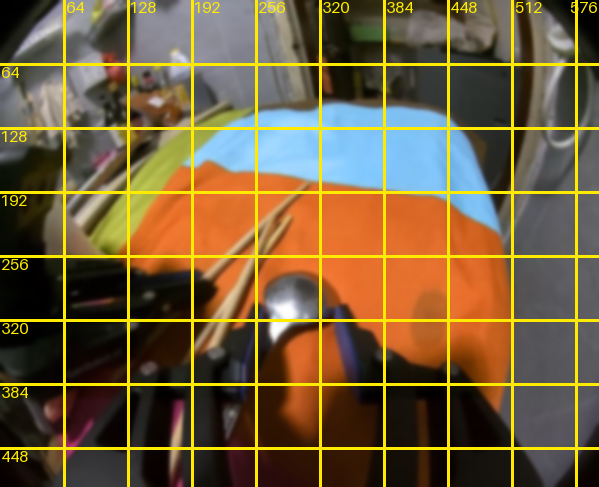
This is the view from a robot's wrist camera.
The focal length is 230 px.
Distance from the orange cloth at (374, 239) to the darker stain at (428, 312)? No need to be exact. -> Approximately 6 centimetres.
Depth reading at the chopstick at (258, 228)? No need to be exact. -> Approximately 17 centimetres.
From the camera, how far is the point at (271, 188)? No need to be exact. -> Approximately 20 centimetres.
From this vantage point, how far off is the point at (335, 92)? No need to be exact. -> Approximately 110 centimetres.
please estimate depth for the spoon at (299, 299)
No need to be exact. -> Approximately 12 centimetres.
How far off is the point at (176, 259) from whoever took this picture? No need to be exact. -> Approximately 17 centimetres.
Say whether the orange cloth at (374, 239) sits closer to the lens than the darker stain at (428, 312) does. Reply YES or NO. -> NO.
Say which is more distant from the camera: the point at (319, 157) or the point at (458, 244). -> The point at (319, 157).
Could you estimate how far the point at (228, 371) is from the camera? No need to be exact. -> Approximately 7 centimetres.
